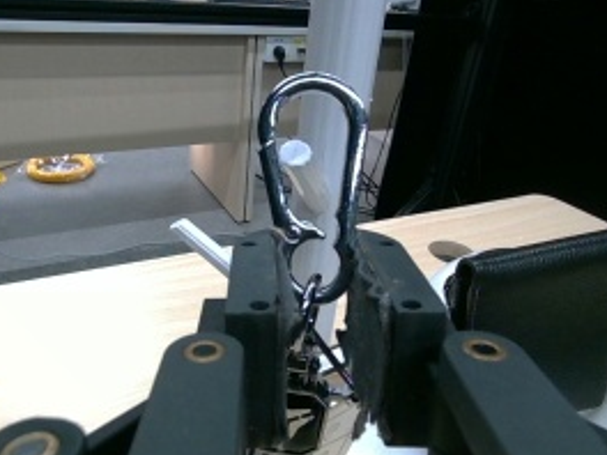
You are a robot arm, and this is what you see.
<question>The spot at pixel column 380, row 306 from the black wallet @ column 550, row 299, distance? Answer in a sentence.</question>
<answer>The direct distance between the spot at pixel column 380, row 306 and the black wallet @ column 550, row 299 works out to 19.7 centimeters.</answer>
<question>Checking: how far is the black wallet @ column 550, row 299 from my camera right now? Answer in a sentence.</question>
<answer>The photo places the black wallet @ column 550, row 299 at a depth of 24.7 centimeters.</answer>
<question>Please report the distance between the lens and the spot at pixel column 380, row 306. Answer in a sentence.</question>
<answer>The estimated depth of the spot at pixel column 380, row 306 from the camera is 8.3 centimeters.</answer>
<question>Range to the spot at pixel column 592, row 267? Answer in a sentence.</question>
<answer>Seen from the camera, the spot at pixel column 592, row 267 lies at a depth of 24.8 centimeters.</answer>
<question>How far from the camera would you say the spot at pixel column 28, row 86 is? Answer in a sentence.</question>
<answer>The depth of the spot at pixel column 28, row 86 is 124.5 centimeters.</answer>
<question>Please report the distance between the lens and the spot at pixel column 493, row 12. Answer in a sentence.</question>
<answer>From the viewpoint of this photo, the spot at pixel column 493, row 12 is 126.4 centimeters away.</answer>
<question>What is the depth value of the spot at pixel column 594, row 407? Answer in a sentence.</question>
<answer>By my estimate, the spot at pixel column 594, row 407 is 28.6 centimeters from the camera.</answer>
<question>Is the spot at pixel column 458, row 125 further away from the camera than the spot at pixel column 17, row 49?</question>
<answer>Yes</answer>
